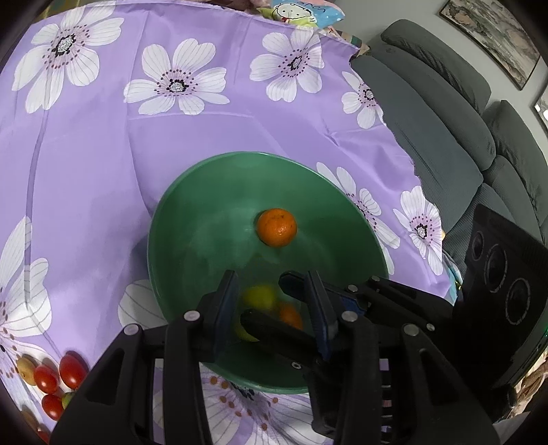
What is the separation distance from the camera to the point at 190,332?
0.221 feet

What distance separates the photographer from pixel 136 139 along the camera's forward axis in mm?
226

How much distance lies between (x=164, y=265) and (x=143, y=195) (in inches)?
3.84

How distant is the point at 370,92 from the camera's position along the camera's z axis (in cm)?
54.7

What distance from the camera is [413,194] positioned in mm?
515

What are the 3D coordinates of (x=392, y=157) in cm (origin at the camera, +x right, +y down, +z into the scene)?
(32.5, -18.3, 49.3)

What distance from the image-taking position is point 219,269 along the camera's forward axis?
0.628 ft

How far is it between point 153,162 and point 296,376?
0.26 m

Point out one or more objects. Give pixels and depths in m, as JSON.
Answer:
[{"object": "desk", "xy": [102, 154], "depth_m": 0.191}, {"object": "green bowl", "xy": [191, 205], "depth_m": 0.172}, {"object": "loose orange", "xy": [276, 228], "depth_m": 0.216}]

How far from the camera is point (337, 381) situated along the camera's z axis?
0.06 metres

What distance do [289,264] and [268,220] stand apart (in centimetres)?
5.7

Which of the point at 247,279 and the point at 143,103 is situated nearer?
the point at 247,279

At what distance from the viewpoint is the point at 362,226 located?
0.21 m

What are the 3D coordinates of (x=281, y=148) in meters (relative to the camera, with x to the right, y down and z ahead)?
(0.011, -0.140, 0.369)

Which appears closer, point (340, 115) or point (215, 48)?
point (215, 48)

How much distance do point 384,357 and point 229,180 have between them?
0.611ft

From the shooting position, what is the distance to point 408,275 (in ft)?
1.16

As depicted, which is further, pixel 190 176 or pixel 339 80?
pixel 339 80
